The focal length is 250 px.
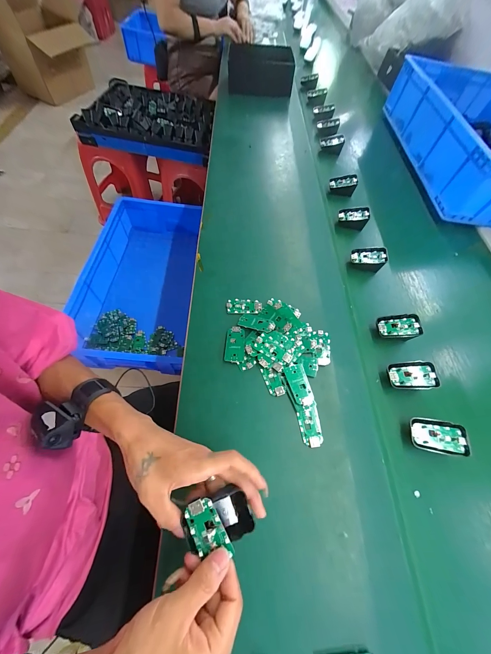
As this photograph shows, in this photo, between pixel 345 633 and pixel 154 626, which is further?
pixel 345 633

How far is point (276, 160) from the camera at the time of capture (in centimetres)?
70.7

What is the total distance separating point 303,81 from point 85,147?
3.259 ft

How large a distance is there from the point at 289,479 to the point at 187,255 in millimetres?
783

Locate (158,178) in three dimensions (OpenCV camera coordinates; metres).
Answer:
(-0.560, -0.960, 1.594)

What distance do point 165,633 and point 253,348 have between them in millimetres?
305

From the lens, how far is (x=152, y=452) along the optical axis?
0.259 metres

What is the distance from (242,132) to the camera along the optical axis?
29.72 inches

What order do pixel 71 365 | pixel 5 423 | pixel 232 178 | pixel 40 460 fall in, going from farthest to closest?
pixel 232 178
pixel 71 365
pixel 40 460
pixel 5 423

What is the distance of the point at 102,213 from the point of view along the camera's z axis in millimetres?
1435

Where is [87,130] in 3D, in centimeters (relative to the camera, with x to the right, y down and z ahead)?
(-65.8, -82.2, 103.4)

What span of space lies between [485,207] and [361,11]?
152.8 centimetres

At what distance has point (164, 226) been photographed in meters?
1.029

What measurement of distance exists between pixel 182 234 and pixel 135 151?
453 millimetres

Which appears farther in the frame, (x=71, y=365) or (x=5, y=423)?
(x=71, y=365)

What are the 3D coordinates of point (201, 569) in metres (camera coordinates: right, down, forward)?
(-0.041, 0.224, 0.229)

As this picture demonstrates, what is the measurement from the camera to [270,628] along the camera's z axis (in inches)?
10.48

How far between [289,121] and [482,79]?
743 mm

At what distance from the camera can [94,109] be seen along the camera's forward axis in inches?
40.00

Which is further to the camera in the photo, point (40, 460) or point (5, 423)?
point (40, 460)

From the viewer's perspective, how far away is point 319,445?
0.352m

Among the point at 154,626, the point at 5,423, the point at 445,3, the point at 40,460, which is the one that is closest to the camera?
the point at 154,626

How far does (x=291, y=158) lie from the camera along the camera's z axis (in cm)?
73.3
